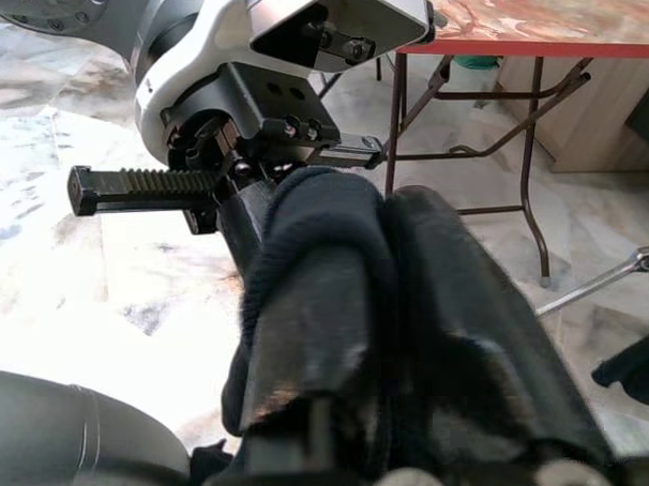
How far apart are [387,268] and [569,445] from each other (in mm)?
38

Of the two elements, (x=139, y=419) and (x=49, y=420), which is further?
(x=139, y=419)

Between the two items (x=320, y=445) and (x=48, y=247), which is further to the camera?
(x=48, y=247)

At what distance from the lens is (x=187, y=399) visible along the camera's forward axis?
2.828 feet

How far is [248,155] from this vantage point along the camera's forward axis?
13.9 cm

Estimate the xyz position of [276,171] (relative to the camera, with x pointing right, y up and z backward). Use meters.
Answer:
(-0.016, 0.024, -0.145)

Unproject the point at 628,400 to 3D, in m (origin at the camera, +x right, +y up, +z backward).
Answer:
(0.664, -0.345, -0.943)

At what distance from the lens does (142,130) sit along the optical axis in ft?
0.505

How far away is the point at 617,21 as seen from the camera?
2.120 ft

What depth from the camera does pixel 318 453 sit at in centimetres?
7.1

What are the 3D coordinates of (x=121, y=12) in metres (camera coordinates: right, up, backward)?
(-0.077, 0.088, -0.165)

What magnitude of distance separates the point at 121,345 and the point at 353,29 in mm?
895

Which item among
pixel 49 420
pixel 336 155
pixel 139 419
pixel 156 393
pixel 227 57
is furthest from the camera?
pixel 156 393

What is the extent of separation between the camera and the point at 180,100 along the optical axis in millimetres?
146

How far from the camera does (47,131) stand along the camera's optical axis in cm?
116.0

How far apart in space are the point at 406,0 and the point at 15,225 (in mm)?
1126

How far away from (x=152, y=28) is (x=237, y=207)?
8.0cm

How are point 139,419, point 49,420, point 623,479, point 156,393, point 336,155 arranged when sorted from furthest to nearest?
point 156,393 → point 139,419 → point 49,420 → point 336,155 → point 623,479

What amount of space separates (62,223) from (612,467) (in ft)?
3.751

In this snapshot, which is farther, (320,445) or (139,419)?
(139,419)

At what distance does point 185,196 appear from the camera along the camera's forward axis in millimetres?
141

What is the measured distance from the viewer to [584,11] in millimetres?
665

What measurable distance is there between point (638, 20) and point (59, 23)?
0.797m
